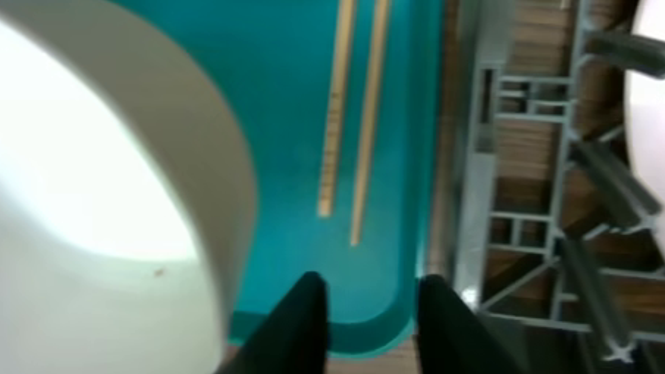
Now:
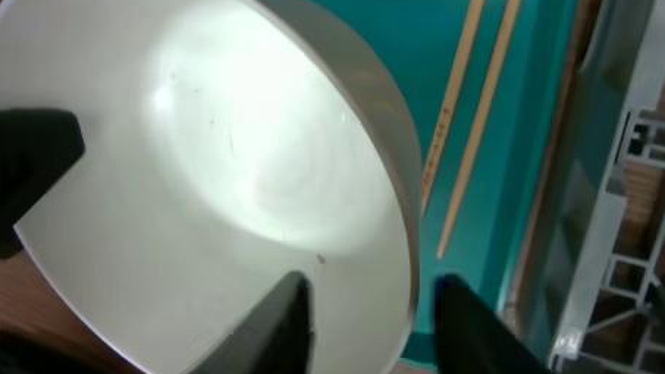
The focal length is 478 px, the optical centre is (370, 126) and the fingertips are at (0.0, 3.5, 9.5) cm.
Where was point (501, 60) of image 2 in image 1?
[382, 37]
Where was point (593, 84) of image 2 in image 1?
[465, 48]
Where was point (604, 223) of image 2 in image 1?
[477, 183]
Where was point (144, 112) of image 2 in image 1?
out of view
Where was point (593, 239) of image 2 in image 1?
[471, 200]
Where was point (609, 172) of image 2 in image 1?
[476, 131]
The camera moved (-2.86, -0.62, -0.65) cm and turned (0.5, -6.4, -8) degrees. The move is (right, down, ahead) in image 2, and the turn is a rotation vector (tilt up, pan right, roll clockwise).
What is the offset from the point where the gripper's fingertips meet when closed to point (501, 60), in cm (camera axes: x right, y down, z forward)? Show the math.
Match in image 1: (382, 37)
Lens distortion: small
Without the rotation = (382, 37) rotated by (-0.5, 6.4, 8) degrees = (448, 47)
Parallax in x = 448 − 501 = -53 px
Pixels from centre = 448 − 370 = 78 px
Depth = (focal length × move right − pixels from centre × move ahead) ÷ parallax = (478 × (-2.86) − 78 × (-0.65)) ÷ (-53) = (-1367.08 − (-50.7)) ÷ (-53) = -1316.38 ÷ (-53) = 24.8 cm
Right of the camera = (x − centre x) × depth ÷ focal length = (501 − 370) × 24.8 ÷ 478 = 6.8 cm
Down from the camera = (y − centre y) × depth ÷ focal length = (60 − 126) × 24.8 ÷ 478 = -3.4 cm
Offset = (right, down, depth) − fingertips = (6.8, -3.4, 24.8) − (0.0, 3.5, 9.5) = (6.8, -6.9, 15.3) cm
Would the fingertips close on that exact spot? no
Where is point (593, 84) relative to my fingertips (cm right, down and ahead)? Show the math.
Match in image 1: (465, 48)
Lens distortion: small
Without the rotation = (465, 48) rotated by (-0.5, 6.4, 8) degrees = (532, 68)
Parallax in x = 532 − 593 = -61 px
Pixels from centre = 532 − 370 = 162 px
Depth = (focal length × move right − pixels from centre × move ahead) ÷ parallax = (478 × (-2.86) − 162 × (-0.65)) ÷ (-61) = (-1367.08 − (-105.3)) ÷ (-61) = -1261.78 ÷ (-61) = 20.7 cm
Right of the camera ≈ 9.8 cm
Down from the camera ≈ -1.9 cm
Offset = (right, down, depth) − fingertips = (9.8, -1.9, 20.7) − (0.0, 3.5, 9.5) = (9.8, -5.4, 11.2) cm
Would the fingertips close on that exact spot? no
